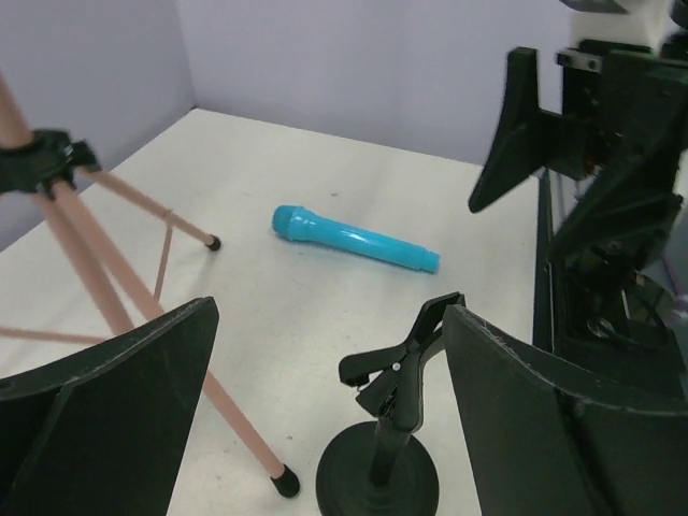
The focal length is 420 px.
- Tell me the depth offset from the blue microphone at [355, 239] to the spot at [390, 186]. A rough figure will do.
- 134 mm
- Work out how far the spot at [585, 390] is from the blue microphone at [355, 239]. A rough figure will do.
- 498 mm
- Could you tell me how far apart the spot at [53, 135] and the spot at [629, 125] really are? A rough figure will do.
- 354 mm
